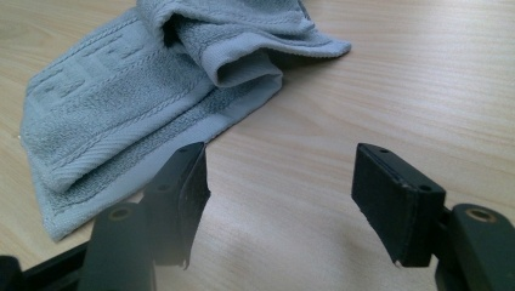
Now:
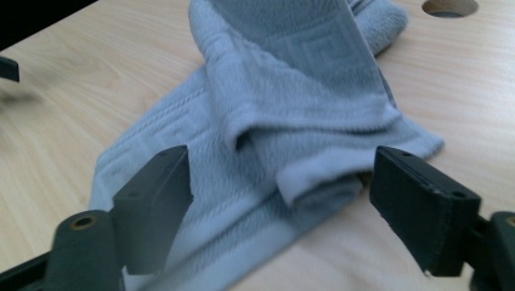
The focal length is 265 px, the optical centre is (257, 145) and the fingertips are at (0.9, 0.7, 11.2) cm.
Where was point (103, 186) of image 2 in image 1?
[35, 103]
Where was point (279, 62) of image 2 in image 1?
out of view
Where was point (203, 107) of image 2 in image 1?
[136, 31]
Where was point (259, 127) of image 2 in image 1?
[182, 15]
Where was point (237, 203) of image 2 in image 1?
[173, 104]
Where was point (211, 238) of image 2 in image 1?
[150, 131]
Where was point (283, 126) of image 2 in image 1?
[205, 18]
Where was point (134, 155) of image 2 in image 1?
[67, 74]
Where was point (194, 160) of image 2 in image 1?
[130, 73]
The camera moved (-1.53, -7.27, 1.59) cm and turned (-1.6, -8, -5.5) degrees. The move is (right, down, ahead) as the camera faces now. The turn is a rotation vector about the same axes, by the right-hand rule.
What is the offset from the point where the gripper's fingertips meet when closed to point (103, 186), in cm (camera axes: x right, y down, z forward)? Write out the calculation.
Match in image 1: (35, 103)
Lens distortion: small
With the camera's turn undone = (35, 103) rotated by (1.6, 8, 5.5) degrees = (95, 82)
Parallax in y = 82 − 186 = -104 px
Pixels from centre = 82 − 145 = -63 px
Depth = (focal length × move down − pixels from centre × move ahead) ÷ parallax = (265 × (-7.27) − (-63) × 1.59) ÷ (-104) = (-1926.55 − (-100.17)) ÷ (-104) = -1826.38 ÷ (-104) = 17.6 cm
Right of the camera = (x − centre x) × depth ÷ focal length = (103 − 257) × 17.6 ÷ 265 = -10.2 cm
Down from the camera = (y − centre y) × depth ÷ focal length = (186 − 145) × 17.6 ÷ 265 = 2.7 cm
From the fingertips = (right, down, depth) − fingertips = (-10.2, 2.7, 17.6) − (0.9, 0.7, 11.2) = (-11.1, 2.0, 6.4) cm
Is that point where the fingertips would close? no
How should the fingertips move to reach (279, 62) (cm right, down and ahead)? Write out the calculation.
Match in image 1: out of view, so can't triangulate
Depth by eye ≈ 18.4 cm
Right of the camera = (x − centre x) × depth ÷ focal length = (279 − 257) × 18.4 ÷ 265 = 1.5 cm
Down from the camera = (y − centre y) × depth ÷ focal length = (62 − 145) × 18.4 ÷ 265 = -5.8 cm
From the fingertips = (right, down, depth) − fingertips = (1.5, -5.8, 18.4) − (0.9, 0.7, 11.2) = (0.6, -6.5, 7.2) cm
Is that point where the fingertips would close? no
